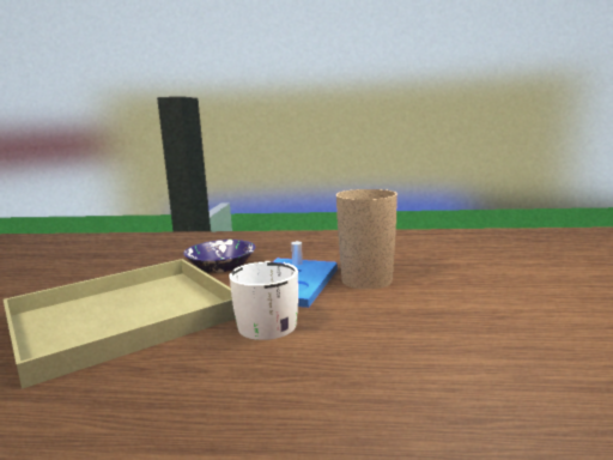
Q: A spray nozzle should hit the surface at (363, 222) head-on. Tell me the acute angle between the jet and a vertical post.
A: About 88 deg
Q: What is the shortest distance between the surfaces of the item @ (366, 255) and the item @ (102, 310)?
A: About 154 mm
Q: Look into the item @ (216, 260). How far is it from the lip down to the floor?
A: About 24 mm
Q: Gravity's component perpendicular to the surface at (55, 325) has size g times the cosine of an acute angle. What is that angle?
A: About 0 deg
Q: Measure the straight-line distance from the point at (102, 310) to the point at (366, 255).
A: About 348 mm
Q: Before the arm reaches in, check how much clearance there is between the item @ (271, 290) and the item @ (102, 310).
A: About 6 mm
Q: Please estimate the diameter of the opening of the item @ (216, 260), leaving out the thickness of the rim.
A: About 105 mm
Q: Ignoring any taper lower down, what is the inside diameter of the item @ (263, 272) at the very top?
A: About 72 mm
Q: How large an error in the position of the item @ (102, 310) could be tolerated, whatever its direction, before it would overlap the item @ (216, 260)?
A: About 7 mm
